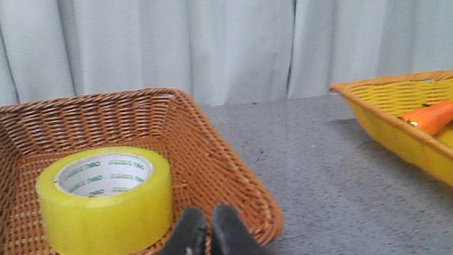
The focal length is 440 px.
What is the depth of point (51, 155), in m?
0.530
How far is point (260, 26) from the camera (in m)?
0.664
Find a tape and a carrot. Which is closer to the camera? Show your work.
Tape: pixel (107, 199), depth ≈ 33.0 cm
Carrot: pixel (429, 119), depth ≈ 53.4 cm
Compare the depths: 33.0 < 53.4
Closer to the camera: tape
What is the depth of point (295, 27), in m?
0.692
